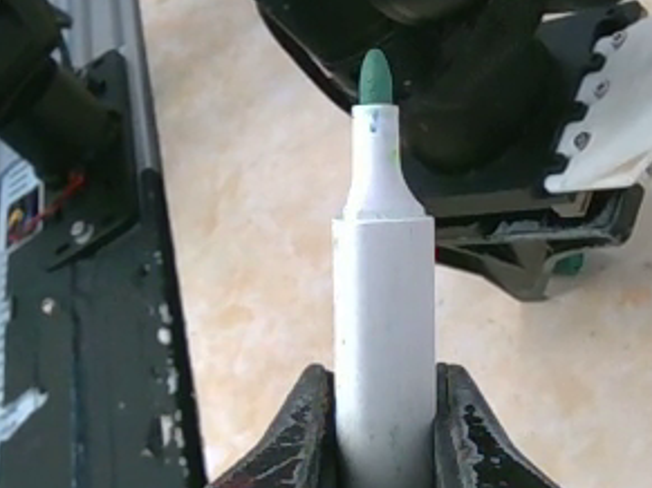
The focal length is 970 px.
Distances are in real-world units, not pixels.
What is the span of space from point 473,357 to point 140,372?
0.641ft

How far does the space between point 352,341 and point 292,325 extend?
0.36 meters

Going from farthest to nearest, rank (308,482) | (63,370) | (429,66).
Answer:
(63,370)
(429,66)
(308,482)

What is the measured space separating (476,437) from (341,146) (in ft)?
1.43

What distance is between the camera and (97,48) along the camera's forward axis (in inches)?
30.27

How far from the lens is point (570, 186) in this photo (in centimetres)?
27.9

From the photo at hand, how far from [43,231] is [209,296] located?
0.17 meters

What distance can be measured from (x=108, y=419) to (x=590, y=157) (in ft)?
1.05

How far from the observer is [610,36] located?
30.0 centimetres

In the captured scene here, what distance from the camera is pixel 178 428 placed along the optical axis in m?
0.48

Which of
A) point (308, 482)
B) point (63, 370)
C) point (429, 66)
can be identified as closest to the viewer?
point (308, 482)

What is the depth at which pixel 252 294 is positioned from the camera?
1.671 feet

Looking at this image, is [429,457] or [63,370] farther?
[63,370]

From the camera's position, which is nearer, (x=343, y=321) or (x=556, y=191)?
(x=343, y=321)

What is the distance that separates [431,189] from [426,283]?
8.06 inches

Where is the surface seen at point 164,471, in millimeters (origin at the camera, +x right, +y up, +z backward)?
(-75, -108, -468)

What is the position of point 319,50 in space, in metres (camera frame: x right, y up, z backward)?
(-0.001, 0.055, -0.278)

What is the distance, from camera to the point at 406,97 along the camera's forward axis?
281 millimetres

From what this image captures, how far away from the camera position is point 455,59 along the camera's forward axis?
0.27 m

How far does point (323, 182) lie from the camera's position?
1.737 ft

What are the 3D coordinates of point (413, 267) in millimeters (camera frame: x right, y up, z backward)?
(11, -3, -116)

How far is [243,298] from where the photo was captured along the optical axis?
51.1 centimetres

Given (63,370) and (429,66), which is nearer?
(429,66)
